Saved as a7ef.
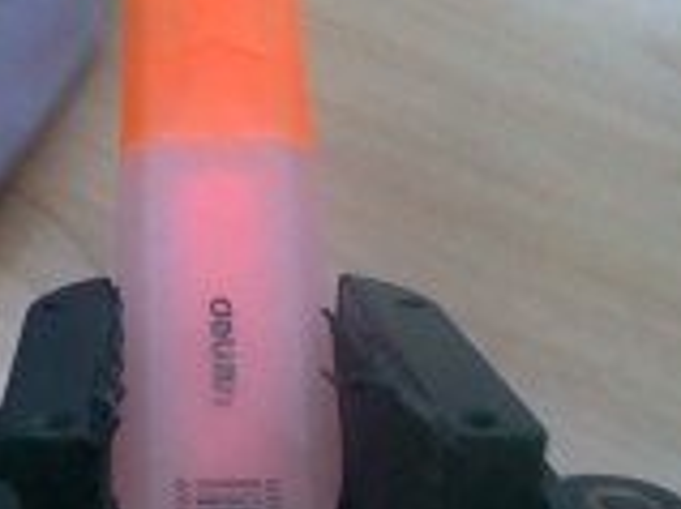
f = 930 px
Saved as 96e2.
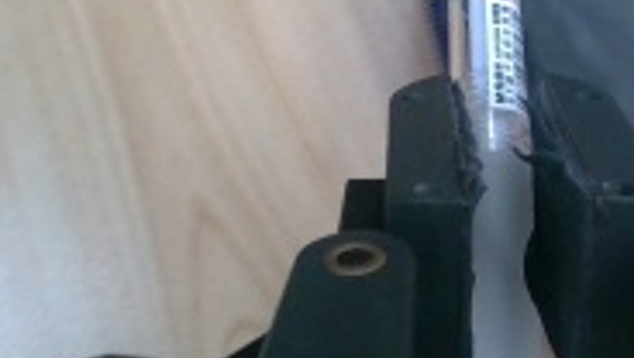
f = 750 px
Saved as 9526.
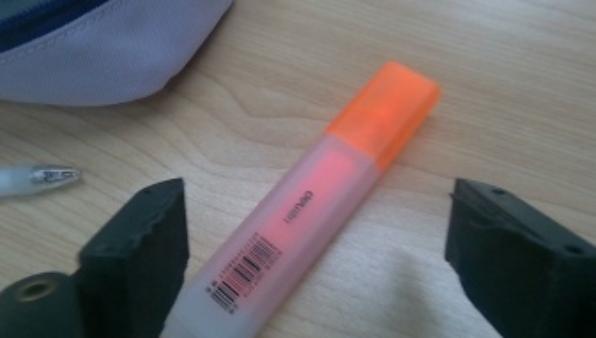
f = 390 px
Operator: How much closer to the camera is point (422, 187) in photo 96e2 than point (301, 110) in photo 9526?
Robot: 7.8 centimeters
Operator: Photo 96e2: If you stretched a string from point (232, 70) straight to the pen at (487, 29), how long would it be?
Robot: approx. 11.4 centimeters
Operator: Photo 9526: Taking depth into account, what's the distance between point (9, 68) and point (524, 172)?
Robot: approx. 17.7 centimeters
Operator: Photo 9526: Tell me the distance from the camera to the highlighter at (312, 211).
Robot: approx. 11.9 centimeters
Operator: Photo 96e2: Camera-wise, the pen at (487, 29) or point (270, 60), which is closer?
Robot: the pen at (487, 29)
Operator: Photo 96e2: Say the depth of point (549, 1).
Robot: approx. 18.2 centimeters
